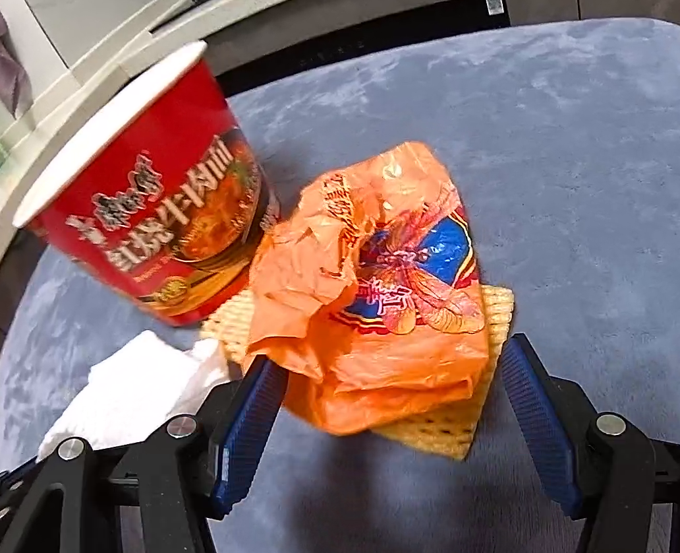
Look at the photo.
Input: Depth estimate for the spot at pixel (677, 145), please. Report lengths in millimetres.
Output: Roughly 159 mm from the viewpoint.
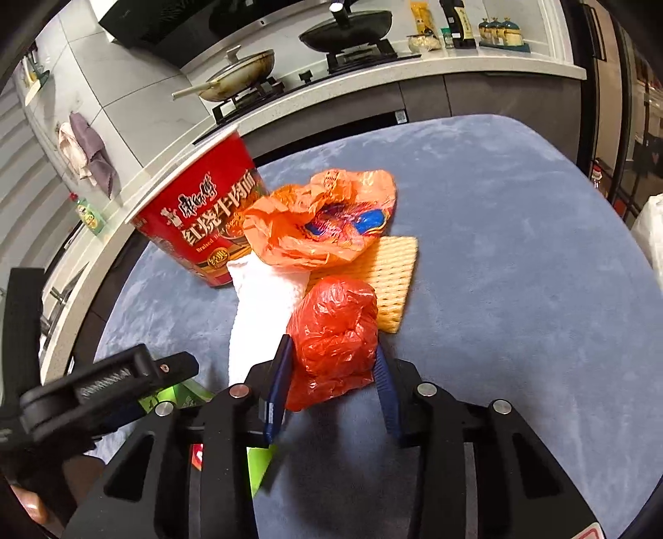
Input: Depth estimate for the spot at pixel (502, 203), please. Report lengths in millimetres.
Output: Roughly 174 mm from the viewpoint.
